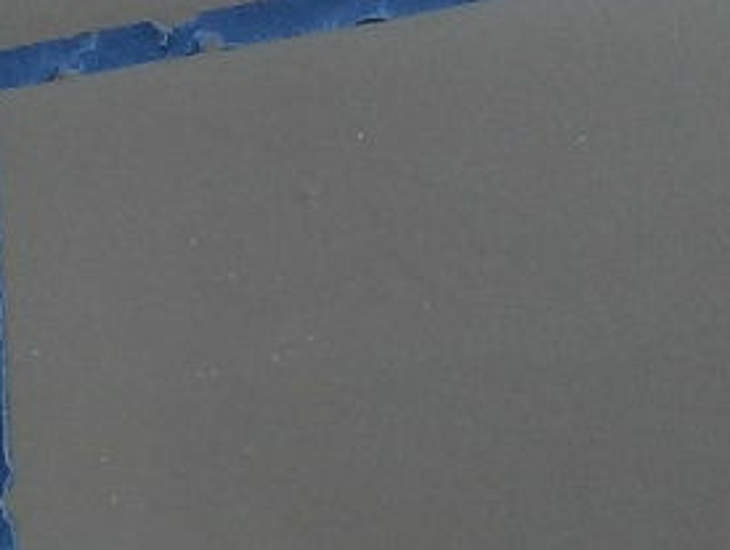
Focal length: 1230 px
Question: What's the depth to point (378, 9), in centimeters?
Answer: Close to 28.0 cm.

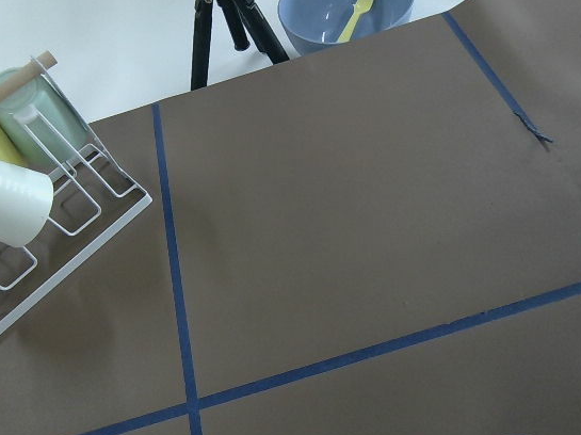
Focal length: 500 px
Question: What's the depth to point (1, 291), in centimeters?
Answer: Close to 52.8 cm.

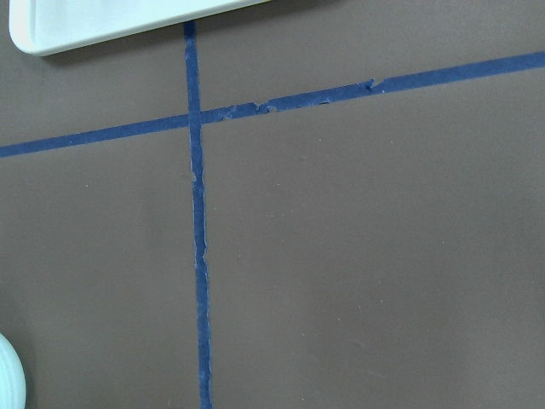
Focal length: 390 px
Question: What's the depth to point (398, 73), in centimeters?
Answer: Close to 26.1 cm.

